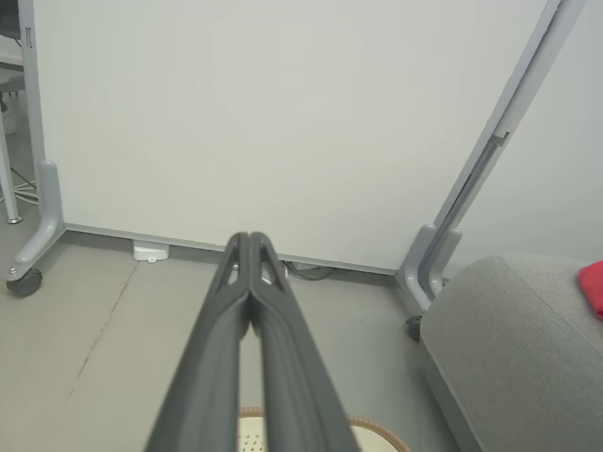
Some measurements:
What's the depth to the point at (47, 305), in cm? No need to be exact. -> Approximately 61cm.
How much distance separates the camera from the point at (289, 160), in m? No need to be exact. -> Approximately 0.74m.
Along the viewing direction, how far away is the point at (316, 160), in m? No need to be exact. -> Approximately 0.75m.
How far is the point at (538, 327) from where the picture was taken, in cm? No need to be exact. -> Approximately 48cm.
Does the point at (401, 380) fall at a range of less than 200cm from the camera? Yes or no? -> Yes.
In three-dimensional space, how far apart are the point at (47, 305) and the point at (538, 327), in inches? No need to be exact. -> Approximately 35in.
